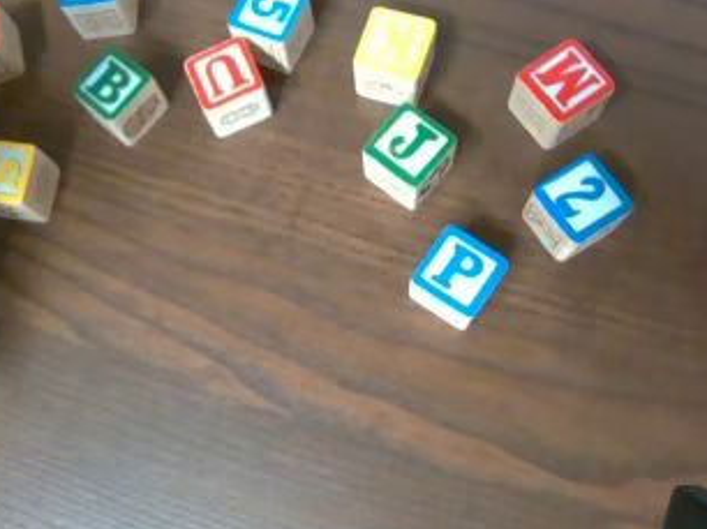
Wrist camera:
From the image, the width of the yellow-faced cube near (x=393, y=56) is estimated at 3.2 centimeters.
